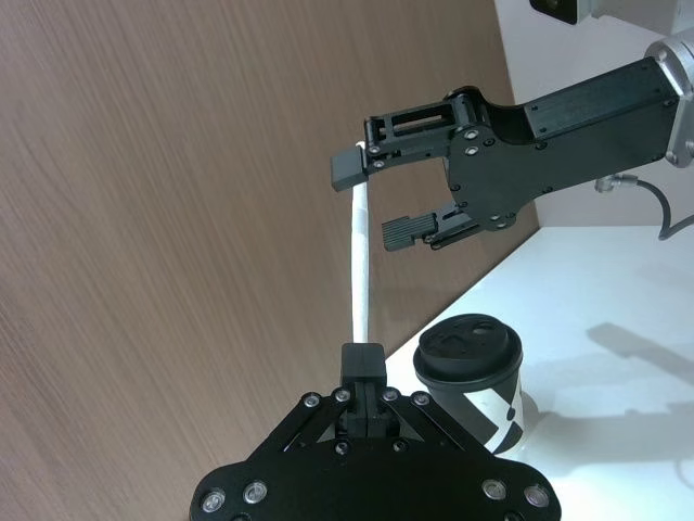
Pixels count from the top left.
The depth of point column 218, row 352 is 41.9 centimeters.
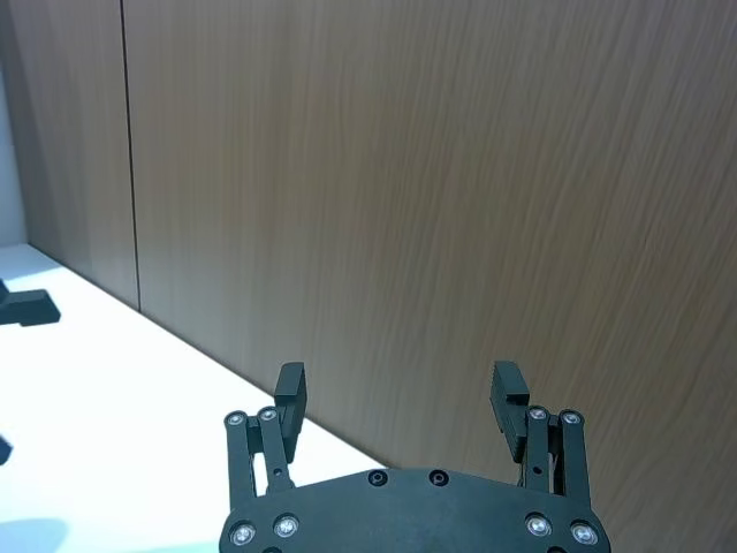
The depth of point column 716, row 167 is 25.9 centimeters.
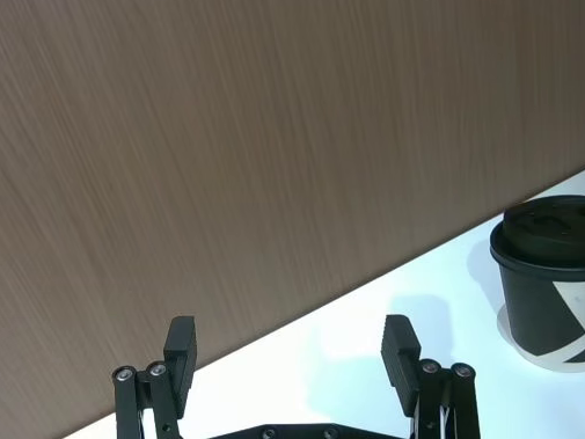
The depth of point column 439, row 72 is 47.1 centimeters.
